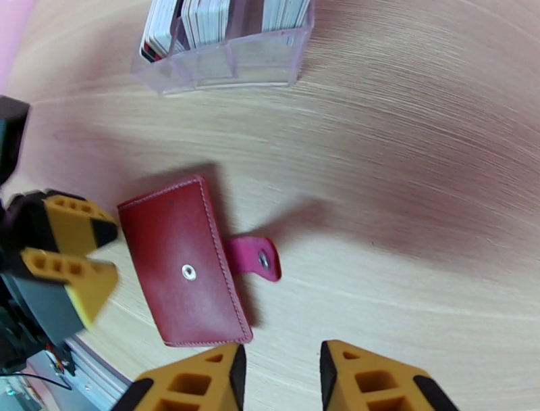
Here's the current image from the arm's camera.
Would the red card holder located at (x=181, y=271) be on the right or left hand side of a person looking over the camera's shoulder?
left

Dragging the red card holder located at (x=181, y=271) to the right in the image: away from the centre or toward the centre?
toward the centre

